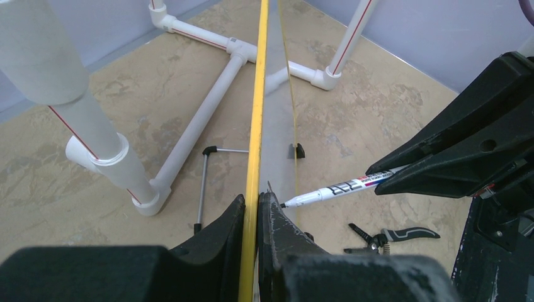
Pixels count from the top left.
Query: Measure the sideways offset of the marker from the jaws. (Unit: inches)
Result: 3.3 in right
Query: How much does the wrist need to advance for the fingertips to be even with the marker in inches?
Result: ~1.7 in
